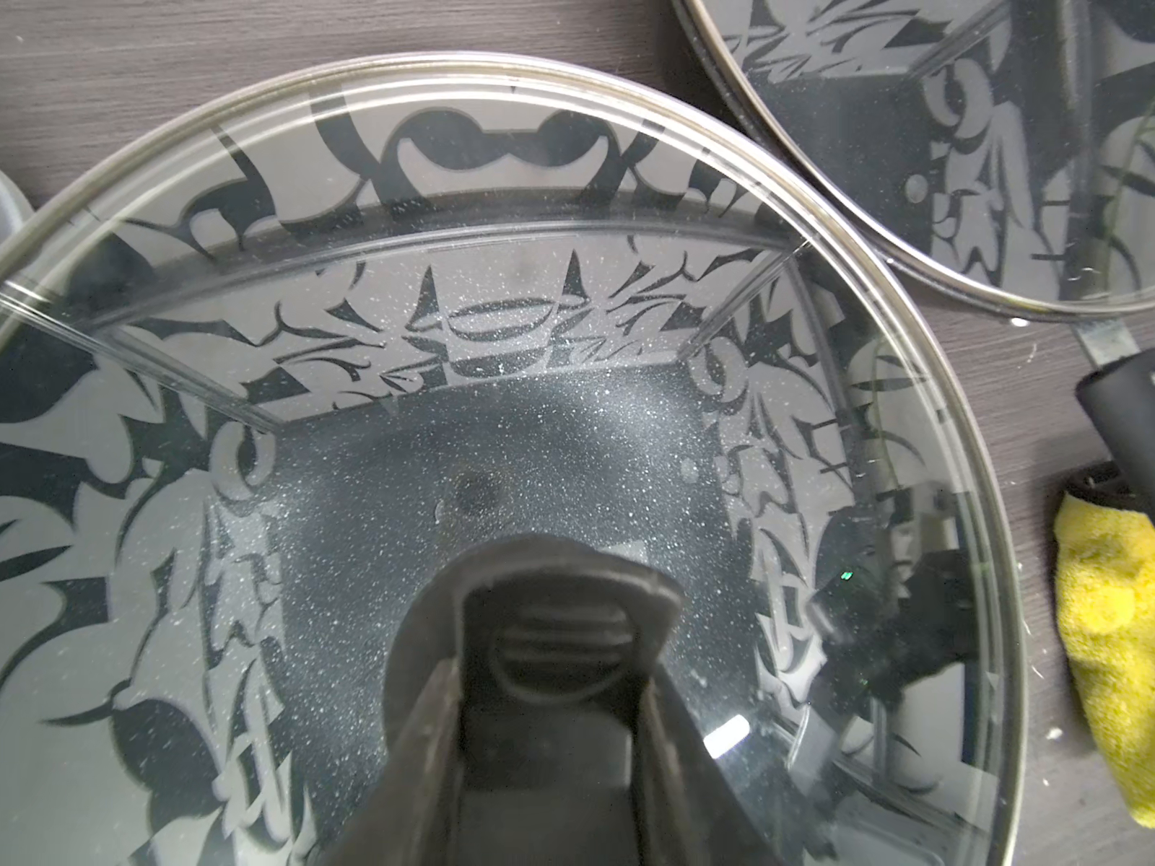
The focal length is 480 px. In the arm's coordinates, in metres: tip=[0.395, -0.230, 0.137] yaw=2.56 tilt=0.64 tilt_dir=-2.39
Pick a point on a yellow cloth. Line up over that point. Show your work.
Yellow cloth: at (1108, 543)
Where the gripper would land: (542, 691)
Error right in the image ~ 0.299 m
Error up in the image ~ 0.011 m
Image right, in the arm's axes = (cos(yaw), sin(yaw)) = (cos(2.56), sin(2.56)) = (-0.836, 0.549)
Image up, in the arm's axes = (-sin(yaw), cos(yaw)) = (-0.549, -0.836)
Move = error right * image right + error up * image up = 0.299 * (-0.836, 0.549) + 0.011 * (-0.549, -0.836) = (-0.256, 0.155) m
New position = tip + move = (0.395, -0.230) + (-0.256, 0.155) = (0.139, -0.075) m
Length of the move = sqrt((-0.256)**2 + 0.155**2) = 0.299 m
Lined up to begin with (within 0.02 m)? 0.299 >= 0.02, so no
